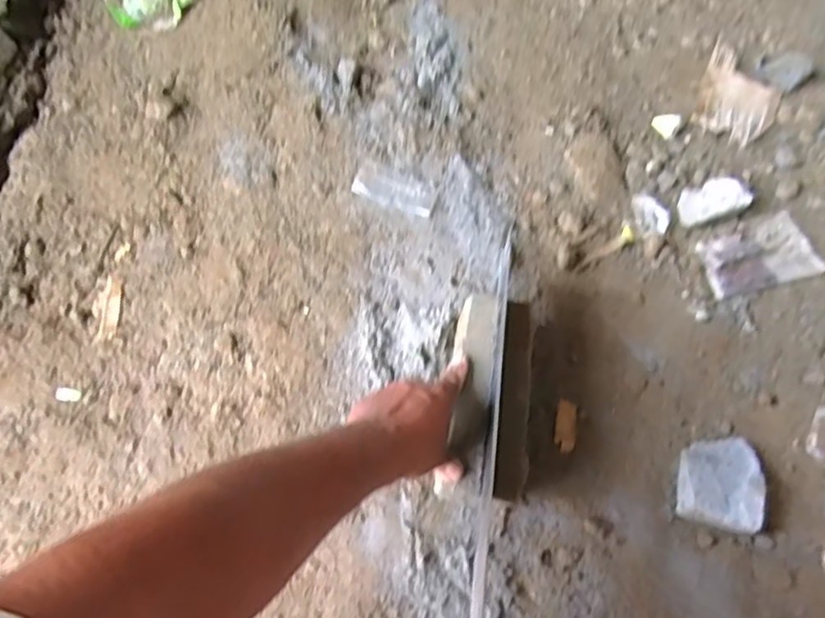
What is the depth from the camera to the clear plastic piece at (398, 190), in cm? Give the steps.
Opposite edges: (355, 177), (434, 205)
True size across the view ≈ 10.5 cm
Size in the image = √((434 − 355)² + (205 − 177)²) = 84 px
Focal length ≈ 630 px
Distance from the camera = focal length × true size ÷ size in the image = 630 × 10.5 ÷ 84 = 78.8 cm
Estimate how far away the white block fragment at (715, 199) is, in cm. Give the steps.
Opposite edges: (678, 218), (752, 193)
True size across the view ≈ 10.1 cm
Size in the image = √((752 − 678)² + (218 − 193)²) = 78 px
Distance from the camera = focal length × true size ÷ size in the image = 630 × 10.1 ÷ 78 = 81.6 cm
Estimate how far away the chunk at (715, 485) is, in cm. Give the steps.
Opposite edges: (732, 436), (732, 532)
True size across the view ≈ 10.1 cm
Size in the image = 532 − 436 = 96 px
Distance from the camera = focal length × true size ÷ size in the image = 630 × 10.1 ÷ 96 = 66.3 cm
